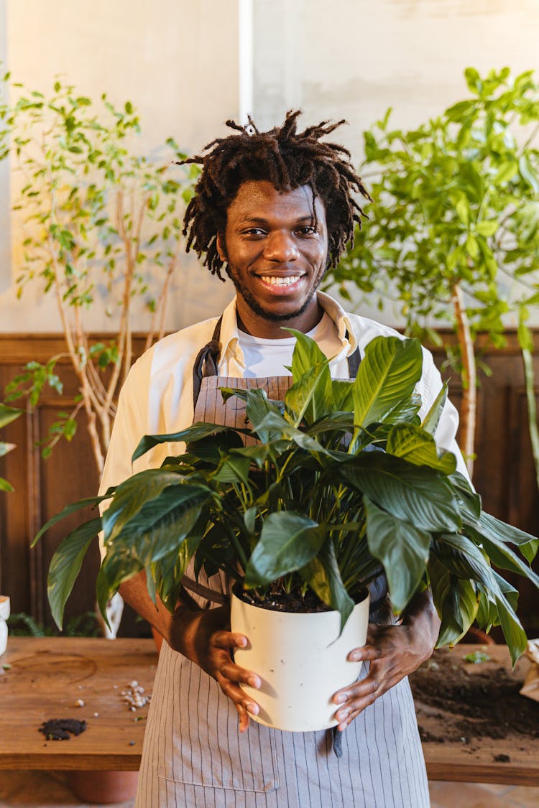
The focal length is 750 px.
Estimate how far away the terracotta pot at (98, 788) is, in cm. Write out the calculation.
Opposite edges: (68, 787), (136, 787)
Actual size ≈ 19.3 cm
Size in pixels = 136 − 68 = 68 px
Distance = focal length × actual size ÷ size in pixels = 750 × 19.3 ÷ 68 = 212.9 cm
